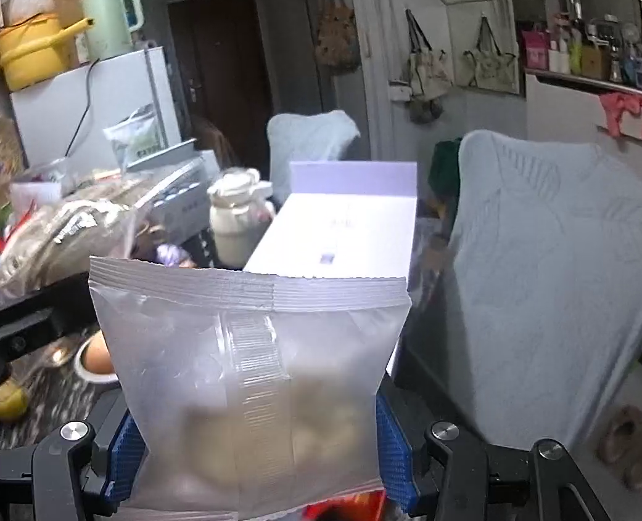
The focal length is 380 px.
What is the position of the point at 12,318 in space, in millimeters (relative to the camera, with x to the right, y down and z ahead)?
(-93, 19, 87)

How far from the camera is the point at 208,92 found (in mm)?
3526

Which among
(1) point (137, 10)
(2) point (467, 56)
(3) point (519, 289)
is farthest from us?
(2) point (467, 56)

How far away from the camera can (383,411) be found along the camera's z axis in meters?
0.093

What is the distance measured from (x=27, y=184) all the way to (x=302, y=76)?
3100mm

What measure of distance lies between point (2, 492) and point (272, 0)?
157.05 inches

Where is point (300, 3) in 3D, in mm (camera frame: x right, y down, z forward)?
(-91, -2228, 2754)

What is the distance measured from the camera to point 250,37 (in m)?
3.414

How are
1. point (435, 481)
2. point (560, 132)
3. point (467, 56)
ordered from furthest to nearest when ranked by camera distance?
point (467, 56)
point (560, 132)
point (435, 481)

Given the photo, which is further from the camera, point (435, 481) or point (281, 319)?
point (281, 319)

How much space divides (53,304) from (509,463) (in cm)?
13.6

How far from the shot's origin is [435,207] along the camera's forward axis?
227.0cm

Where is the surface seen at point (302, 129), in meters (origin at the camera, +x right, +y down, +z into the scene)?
(-0.039, -0.320, 0.893)

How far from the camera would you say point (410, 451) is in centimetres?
7.6

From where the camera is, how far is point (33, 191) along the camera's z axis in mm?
563

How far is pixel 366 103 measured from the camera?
2013 millimetres

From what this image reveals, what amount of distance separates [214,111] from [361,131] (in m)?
2.094

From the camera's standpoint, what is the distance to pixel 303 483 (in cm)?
9.6

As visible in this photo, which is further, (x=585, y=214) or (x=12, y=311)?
(x=585, y=214)

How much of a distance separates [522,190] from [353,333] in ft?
1.842

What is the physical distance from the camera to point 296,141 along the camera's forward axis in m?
0.901

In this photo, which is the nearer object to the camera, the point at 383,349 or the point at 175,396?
the point at 175,396

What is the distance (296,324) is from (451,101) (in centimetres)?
240.2
